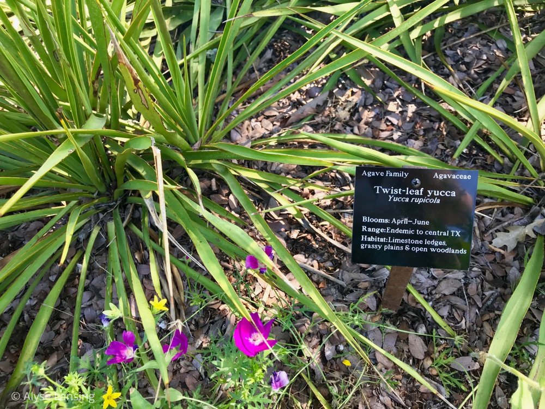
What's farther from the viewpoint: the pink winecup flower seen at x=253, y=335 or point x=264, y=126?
point x=264, y=126
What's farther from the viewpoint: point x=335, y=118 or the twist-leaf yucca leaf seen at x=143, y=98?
point x=335, y=118
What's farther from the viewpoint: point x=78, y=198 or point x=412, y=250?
point x=78, y=198
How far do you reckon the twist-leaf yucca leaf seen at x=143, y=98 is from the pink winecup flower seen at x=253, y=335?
~12.6 inches
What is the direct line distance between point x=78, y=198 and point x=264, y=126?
It comes to 13.2 inches.
